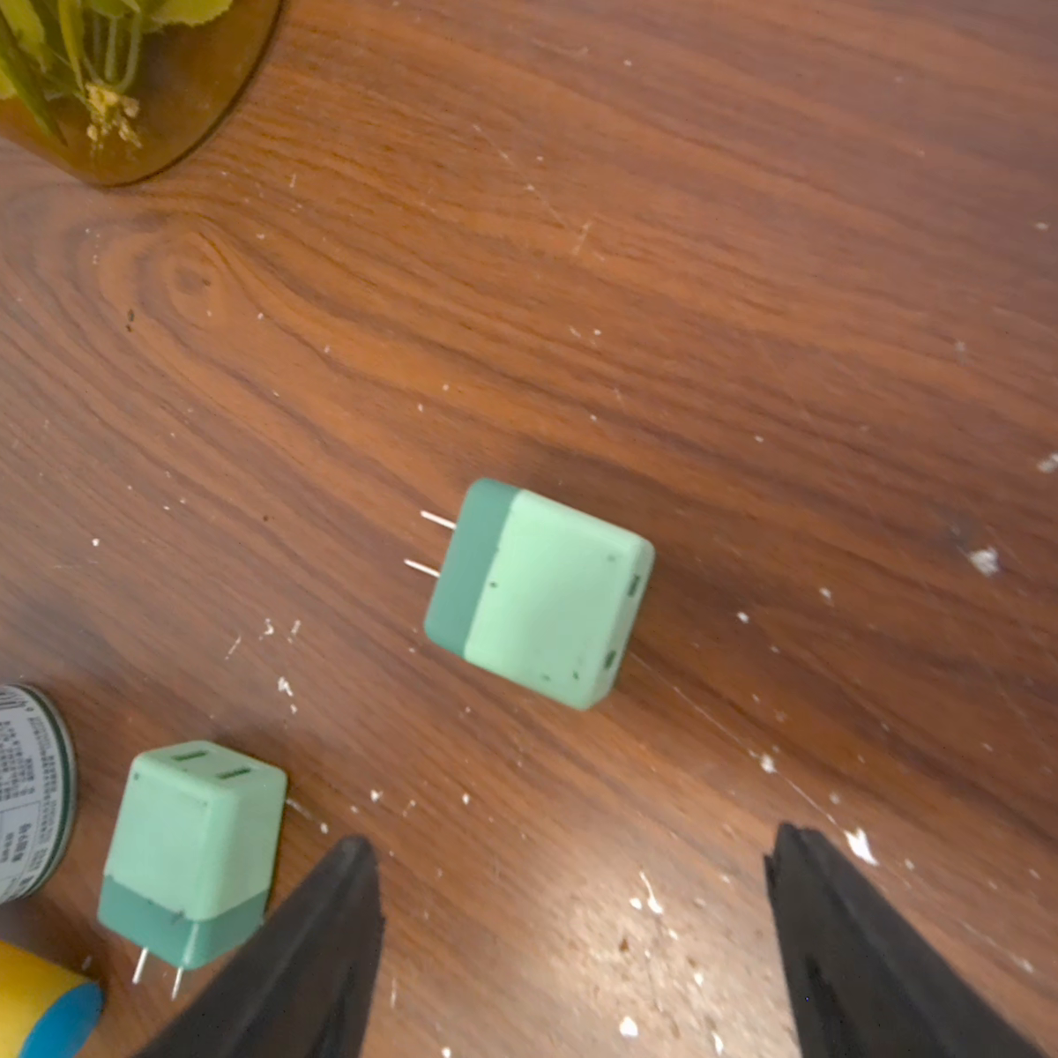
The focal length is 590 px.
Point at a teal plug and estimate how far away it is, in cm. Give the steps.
Pixel: (186, 887)
Edge pixels: (109, 851), (269, 886)
Span in pixels = √((269 - 109)² + (886 - 851)²) = 164 px
Actual span ≈ 4.6 cm
Distance from the camera = focal length × actual span / span in pixels = 590 × 4.6 / 164 = 16.5 cm
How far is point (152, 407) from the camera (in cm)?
23.8
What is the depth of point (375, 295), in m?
0.210
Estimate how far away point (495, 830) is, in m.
0.168
